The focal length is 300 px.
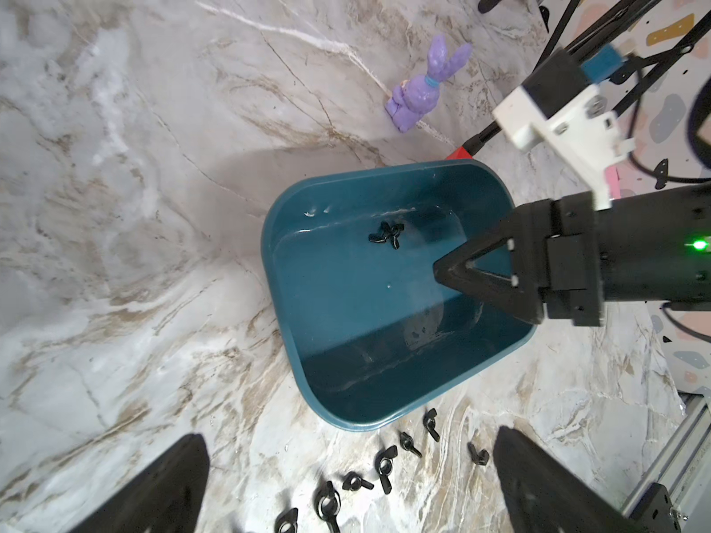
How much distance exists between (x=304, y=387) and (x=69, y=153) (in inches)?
8.61

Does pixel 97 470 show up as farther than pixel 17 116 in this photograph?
No

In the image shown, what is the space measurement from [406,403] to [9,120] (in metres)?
0.314

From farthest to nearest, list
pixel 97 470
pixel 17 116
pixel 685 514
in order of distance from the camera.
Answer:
1. pixel 685 514
2. pixel 17 116
3. pixel 97 470

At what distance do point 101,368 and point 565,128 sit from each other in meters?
0.319

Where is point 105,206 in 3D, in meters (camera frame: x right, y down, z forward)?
(-0.174, -0.039, 0.207)

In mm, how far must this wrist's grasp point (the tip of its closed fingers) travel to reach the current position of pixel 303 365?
149

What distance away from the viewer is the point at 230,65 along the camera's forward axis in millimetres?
267

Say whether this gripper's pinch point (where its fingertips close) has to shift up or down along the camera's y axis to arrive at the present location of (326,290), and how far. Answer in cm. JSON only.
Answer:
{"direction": "up", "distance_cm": 3.4}

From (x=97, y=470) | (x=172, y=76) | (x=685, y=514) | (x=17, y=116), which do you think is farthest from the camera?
(x=685, y=514)

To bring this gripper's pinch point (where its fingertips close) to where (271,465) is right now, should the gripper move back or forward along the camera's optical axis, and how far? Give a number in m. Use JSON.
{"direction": "forward", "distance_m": 0.123}

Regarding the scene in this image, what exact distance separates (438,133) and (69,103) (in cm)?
33.6

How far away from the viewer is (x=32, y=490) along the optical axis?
0.164m

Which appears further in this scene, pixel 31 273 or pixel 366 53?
pixel 366 53

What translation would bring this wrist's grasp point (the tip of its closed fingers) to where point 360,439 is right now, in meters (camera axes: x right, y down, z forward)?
(0.005, 0.083, 0.154)

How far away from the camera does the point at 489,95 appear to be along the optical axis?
41.5cm

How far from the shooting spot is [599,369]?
0.402 metres

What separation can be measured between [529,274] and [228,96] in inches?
10.51

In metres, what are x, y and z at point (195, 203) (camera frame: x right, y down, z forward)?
(-0.124, -0.045, 0.232)

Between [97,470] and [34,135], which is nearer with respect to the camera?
[97,470]

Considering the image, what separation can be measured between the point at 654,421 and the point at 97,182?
0.707 m

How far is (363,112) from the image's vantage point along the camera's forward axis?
0.319 meters

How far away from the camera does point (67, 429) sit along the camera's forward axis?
0.175 m

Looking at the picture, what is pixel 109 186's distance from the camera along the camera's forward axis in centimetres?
21.1

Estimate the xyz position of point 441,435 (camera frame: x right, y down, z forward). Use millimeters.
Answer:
(82, 151, 281)

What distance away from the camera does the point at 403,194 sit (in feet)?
0.908

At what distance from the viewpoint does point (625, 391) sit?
0.417 metres
